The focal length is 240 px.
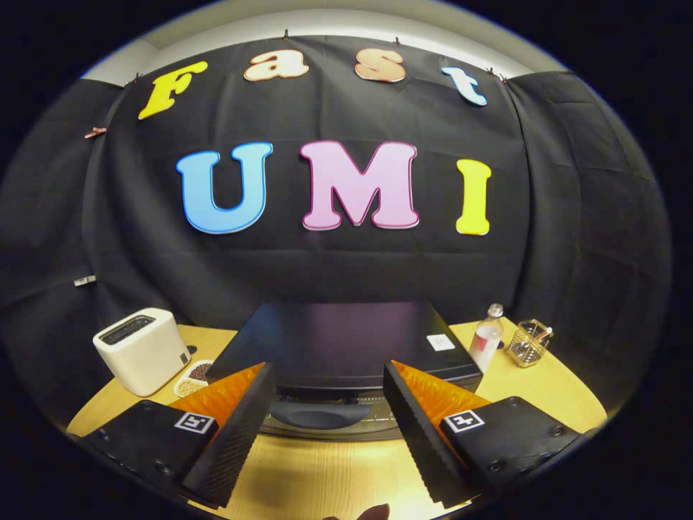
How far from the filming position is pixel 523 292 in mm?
823

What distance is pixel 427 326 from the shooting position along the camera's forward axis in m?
0.337

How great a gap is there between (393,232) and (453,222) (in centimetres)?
22.0

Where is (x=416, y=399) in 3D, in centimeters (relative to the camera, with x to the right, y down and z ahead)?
(3.4, 7.3, 8.8)

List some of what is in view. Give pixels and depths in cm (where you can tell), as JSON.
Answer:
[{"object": "wire basket", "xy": [528, 343]}, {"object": "clear bottle", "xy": [486, 339]}, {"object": "dark curved handle", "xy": [319, 414]}, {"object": "white toaster", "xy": [141, 350], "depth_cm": 30.1}, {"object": "black toaster oven", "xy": [336, 339], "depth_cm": 31.1}, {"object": "wooden table", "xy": [323, 474]}]

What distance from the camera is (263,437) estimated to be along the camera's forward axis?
0.263 m

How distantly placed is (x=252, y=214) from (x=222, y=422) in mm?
672

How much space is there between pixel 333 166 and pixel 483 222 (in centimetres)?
55.8

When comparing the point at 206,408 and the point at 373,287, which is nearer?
the point at 206,408

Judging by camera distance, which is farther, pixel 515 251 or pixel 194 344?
pixel 515 251

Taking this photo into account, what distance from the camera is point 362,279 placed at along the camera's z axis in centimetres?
73.1

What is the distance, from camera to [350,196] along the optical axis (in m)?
0.673

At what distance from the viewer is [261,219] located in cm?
65.7

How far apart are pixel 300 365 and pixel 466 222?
733 millimetres

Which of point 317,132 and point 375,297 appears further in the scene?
point 375,297

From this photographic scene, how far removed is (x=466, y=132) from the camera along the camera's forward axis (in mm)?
661

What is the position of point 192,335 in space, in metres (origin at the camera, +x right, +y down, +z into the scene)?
(-0.493, 0.276, 0.608)

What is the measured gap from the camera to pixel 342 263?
71.3cm
